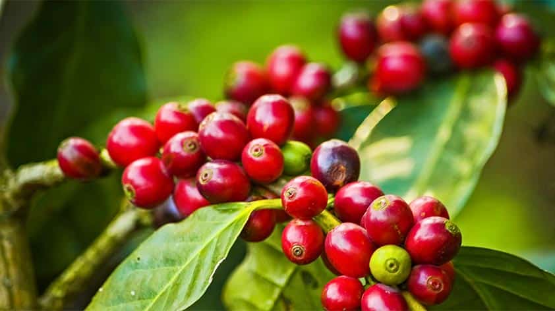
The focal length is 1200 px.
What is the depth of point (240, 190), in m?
0.33
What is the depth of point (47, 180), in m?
0.37
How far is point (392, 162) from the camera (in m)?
0.43
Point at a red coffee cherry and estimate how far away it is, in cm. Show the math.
Pixel: (433, 241)
Opposite edges: (405, 248), (460, 233)
Apparent size = √((460 - 405)² + (248 - 233)²) = 57 px
Actual size ≈ 1.4 cm
Depth = focal length · actual size / apparent size = 1200 · 1.4 / 57 = 29.5 cm
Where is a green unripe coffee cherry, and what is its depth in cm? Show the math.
Pixel: (390, 265)
Opposite edges: (370, 259), (410, 270)
Apparent size = √((410 - 370)² + (270 - 259)²) = 41 px
Actual size ≈ 1.0 cm
Depth = focal length · actual size / apparent size = 1200 · 1.0 / 41 = 29.3 cm
